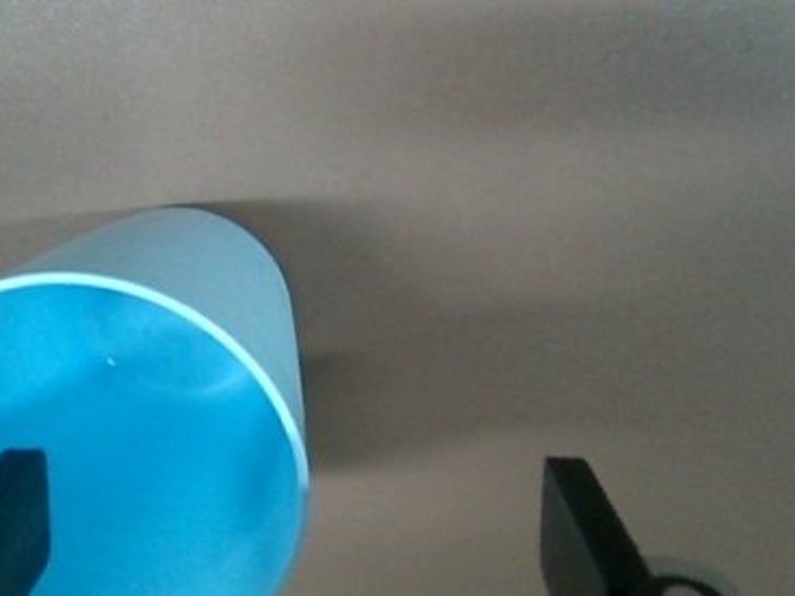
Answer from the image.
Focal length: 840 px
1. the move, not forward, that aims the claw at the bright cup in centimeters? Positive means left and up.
(4.6, 1.2)
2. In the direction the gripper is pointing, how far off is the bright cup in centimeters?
6.0
